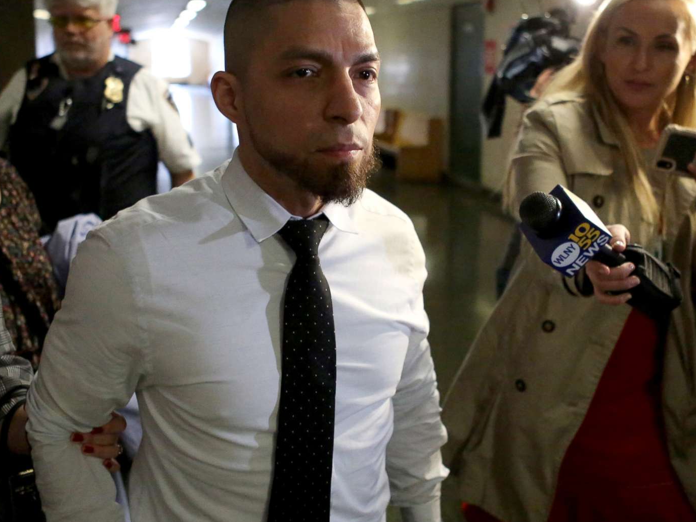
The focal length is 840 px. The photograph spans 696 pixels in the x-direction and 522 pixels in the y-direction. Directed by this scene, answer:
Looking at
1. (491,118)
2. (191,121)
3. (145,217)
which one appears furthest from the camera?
(191,121)

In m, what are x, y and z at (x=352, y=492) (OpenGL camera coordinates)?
(0.01, -0.37, -1.34)

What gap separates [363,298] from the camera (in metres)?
1.33

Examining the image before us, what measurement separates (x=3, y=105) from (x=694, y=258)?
8.07ft

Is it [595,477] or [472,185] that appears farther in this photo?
[472,185]

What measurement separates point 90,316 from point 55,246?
4.34ft

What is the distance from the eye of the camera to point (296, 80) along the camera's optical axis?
3.89 feet

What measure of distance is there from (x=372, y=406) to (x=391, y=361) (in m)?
0.08

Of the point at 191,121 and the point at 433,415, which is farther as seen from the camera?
the point at 191,121

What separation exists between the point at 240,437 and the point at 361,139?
472 mm

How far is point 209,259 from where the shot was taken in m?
1.22

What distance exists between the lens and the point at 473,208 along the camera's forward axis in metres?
9.80

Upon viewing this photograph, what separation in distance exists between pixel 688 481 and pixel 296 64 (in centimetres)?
134

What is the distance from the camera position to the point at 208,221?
1.24 metres

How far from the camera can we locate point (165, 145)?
317 centimetres

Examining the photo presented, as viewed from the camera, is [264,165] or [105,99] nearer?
[264,165]

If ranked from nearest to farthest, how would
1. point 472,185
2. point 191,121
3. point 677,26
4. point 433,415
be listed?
point 433,415, point 677,26, point 472,185, point 191,121

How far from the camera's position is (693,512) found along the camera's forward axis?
190 cm

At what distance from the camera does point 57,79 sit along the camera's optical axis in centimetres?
307

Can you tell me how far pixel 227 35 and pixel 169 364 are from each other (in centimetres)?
50

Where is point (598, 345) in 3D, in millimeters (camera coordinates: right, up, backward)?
(557, -187, -1853)

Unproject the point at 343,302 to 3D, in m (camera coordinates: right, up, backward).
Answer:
(-0.01, -0.06, -1.30)

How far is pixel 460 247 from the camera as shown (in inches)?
301
